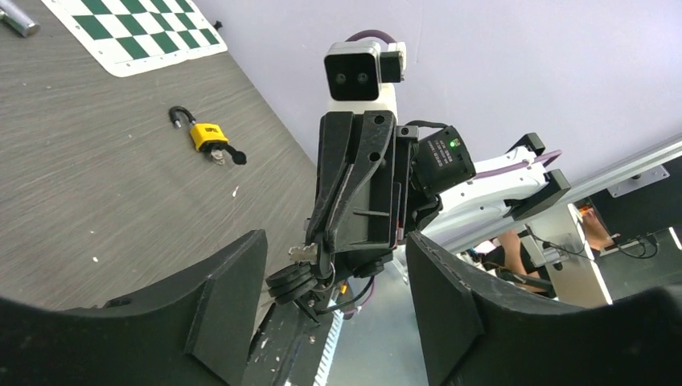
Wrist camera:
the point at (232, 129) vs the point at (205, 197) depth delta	13.0 centimeters.
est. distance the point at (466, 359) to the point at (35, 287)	35.6 centimeters.
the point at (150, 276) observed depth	37.3 centimeters.
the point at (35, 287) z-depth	28.9 centimeters.
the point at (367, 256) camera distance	52.7 centimeters.
